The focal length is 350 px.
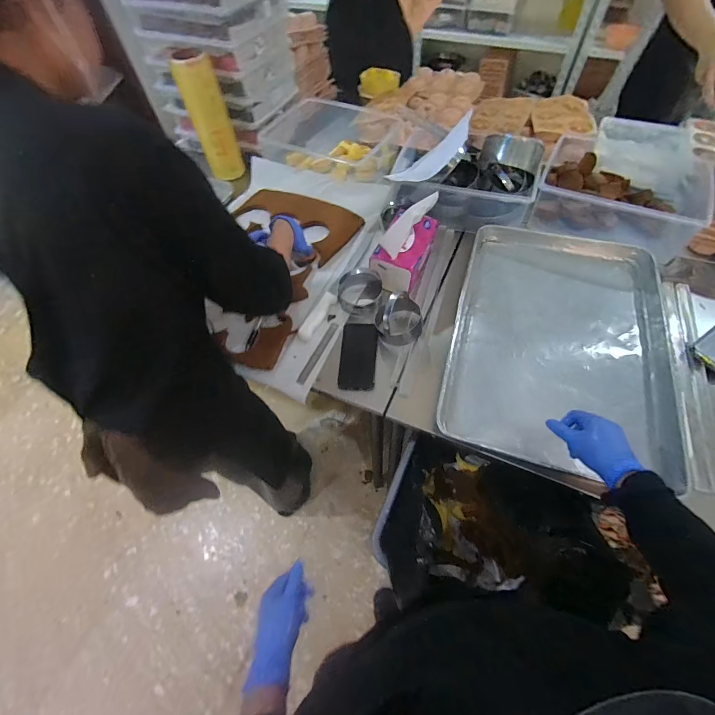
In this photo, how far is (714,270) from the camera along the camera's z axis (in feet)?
2.591

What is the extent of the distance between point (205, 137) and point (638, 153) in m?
1.275

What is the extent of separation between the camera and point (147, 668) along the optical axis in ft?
3.298

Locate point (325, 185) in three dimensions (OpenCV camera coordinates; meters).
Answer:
(-0.099, -0.537, 1.097)

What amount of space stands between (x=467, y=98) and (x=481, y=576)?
130.5 centimetres

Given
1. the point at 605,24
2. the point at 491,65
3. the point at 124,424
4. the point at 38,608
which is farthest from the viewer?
the point at 491,65

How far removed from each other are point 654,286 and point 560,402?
38.0cm

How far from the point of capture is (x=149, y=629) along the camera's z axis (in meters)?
1.047

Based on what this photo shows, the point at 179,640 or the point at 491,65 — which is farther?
the point at 491,65

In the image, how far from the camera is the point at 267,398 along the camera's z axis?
1.292 metres

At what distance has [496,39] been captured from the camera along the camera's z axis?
6.518 feet

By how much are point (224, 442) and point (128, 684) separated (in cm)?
85.7

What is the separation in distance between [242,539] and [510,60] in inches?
113.99

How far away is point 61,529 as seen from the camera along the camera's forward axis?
1.179m

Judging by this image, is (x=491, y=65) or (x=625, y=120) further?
(x=491, y=65)

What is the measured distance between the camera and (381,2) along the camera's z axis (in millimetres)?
1164

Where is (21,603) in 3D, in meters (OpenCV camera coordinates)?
(-1.037, 0.759, 1.084)

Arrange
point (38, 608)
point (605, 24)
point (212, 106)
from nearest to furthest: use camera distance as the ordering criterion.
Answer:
point (212, 106)
point (38, 608)
point (605, 24)

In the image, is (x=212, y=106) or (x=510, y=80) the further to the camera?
(x=510, y=80)

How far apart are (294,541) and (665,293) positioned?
124.1 cm

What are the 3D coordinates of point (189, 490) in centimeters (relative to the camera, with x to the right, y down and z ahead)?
(-34.3, 27.2, 71.8)

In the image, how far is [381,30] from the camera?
4.003 feet

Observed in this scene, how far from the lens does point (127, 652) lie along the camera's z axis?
3.362 ft
